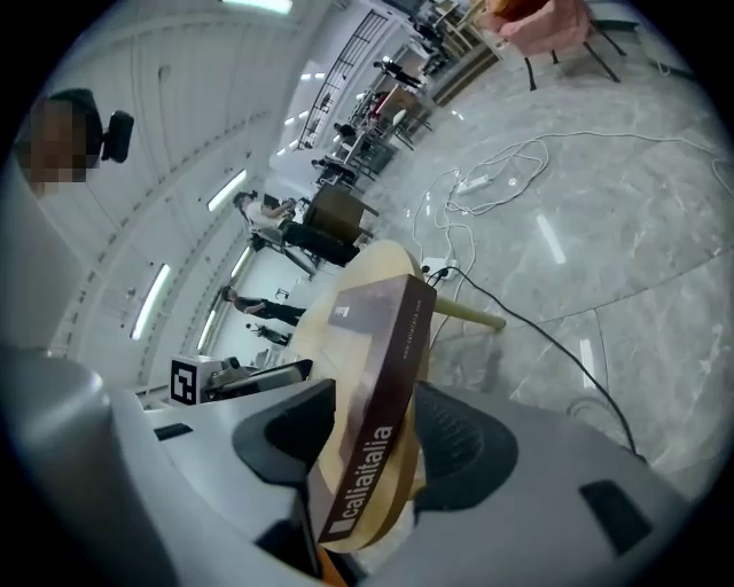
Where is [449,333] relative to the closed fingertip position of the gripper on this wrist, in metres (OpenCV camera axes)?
(0.274, 0.078, 0.459)

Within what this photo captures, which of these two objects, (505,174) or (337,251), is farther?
(337,251)

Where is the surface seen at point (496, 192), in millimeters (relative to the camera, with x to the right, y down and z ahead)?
(549, -459, 601)

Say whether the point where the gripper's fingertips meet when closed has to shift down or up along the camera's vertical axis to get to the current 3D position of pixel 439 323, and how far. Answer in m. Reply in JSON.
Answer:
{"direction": "down", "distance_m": 0.053}

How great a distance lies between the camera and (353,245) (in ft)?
6.57

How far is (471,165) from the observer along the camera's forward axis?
2.669ft

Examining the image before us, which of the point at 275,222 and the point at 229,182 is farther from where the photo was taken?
the point at 229,182

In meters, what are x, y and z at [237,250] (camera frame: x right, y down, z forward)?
(-4.171, -1.402, 4.502)

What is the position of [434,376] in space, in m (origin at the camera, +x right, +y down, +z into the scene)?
(0.212, 0.278, 0.543)

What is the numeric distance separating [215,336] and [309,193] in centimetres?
510.5

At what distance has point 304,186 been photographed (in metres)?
4.07

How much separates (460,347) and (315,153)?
5.49 m

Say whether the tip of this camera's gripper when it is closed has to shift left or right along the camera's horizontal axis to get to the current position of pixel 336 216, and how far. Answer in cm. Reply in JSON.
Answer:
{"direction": "left", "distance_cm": 36.2}

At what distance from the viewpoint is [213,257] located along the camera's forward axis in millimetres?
3646

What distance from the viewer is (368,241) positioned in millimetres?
1905

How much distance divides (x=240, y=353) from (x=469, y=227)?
20.528 ft

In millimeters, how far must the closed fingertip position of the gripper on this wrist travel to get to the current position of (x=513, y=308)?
504

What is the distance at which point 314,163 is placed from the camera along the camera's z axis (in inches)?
155.21

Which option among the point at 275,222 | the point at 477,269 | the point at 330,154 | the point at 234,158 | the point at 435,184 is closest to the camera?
the point at 477,269

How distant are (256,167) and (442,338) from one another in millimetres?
5495

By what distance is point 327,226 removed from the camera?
1.80m

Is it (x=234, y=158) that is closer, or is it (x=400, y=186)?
(x=400, y=186)

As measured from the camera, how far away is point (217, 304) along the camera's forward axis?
4.38 m

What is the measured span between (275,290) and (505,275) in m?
6.26

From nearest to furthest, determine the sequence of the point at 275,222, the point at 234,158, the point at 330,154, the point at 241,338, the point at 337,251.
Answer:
the point at 275,222, the point at 337,251, the point at 234,158, the point at 330,154, the point at 241,338

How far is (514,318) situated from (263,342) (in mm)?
6179

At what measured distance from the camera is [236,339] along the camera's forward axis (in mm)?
4515
